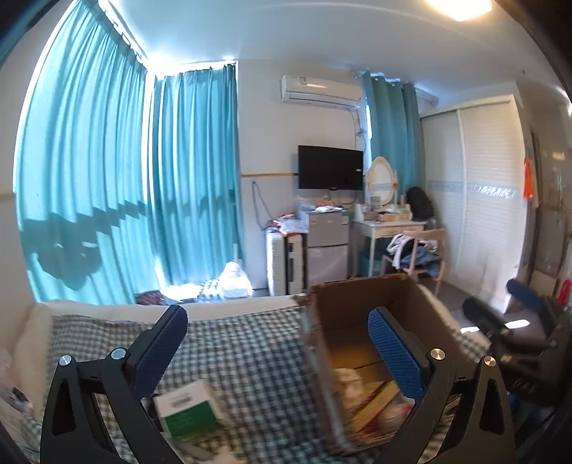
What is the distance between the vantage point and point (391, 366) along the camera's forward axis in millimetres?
77

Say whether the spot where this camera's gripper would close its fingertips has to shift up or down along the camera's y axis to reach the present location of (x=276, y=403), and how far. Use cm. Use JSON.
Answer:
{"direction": "down", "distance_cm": 23.2}

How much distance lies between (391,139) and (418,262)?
1.476 m

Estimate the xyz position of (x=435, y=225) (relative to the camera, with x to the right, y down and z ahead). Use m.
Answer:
(1.811, -0.224, 2.034)

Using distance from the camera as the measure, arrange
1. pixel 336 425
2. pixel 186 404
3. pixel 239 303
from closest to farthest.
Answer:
pixel 336 425 < pixel 186 404 < pixel 239 303

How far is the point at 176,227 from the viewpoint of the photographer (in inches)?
81.48

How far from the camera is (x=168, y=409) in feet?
0.733

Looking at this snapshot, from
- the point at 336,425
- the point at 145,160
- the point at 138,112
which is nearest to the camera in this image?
the point at 336,425

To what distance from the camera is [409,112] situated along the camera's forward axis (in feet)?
6.626

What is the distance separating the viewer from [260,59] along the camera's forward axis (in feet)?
5.594

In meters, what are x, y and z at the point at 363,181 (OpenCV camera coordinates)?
(0.921, -0.674, 2.161)

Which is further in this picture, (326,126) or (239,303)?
(326,126)

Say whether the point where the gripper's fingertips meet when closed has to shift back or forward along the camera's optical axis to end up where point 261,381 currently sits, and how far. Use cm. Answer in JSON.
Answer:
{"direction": "forward", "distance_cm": 20.5}

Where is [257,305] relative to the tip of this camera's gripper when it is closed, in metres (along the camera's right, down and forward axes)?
(-0.054, 0.132, 0.464)

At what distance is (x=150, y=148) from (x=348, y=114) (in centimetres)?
209.2

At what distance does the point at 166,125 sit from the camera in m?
1.791

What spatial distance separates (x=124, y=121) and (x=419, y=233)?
2.508 metres

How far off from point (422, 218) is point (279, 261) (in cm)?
170.8

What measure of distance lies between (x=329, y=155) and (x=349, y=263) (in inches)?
44.93

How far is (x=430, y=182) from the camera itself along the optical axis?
86.51 inches

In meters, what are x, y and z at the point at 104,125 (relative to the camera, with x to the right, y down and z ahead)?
(-1.130, -0.786, 0.952)

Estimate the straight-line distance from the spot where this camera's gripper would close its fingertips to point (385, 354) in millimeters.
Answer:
70

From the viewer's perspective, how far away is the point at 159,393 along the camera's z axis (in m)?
0.301

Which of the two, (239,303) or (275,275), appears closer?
(239,303)

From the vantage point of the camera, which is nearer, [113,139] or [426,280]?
[113,139]

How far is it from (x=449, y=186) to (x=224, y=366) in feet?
8.984

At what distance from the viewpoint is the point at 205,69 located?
5.575 feet
